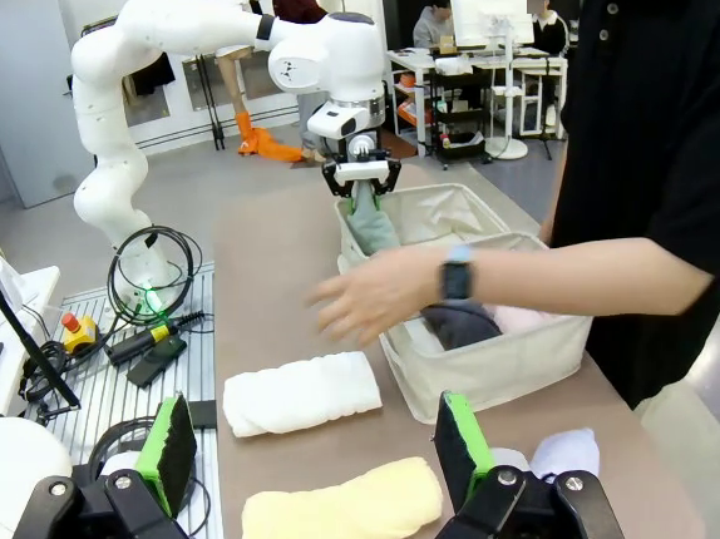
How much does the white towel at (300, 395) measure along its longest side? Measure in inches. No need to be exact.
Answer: Looks like 8 in.
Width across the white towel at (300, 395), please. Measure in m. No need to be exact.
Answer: I'd say 0.10 m.
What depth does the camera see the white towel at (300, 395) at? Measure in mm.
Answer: Maybe 604 mm.
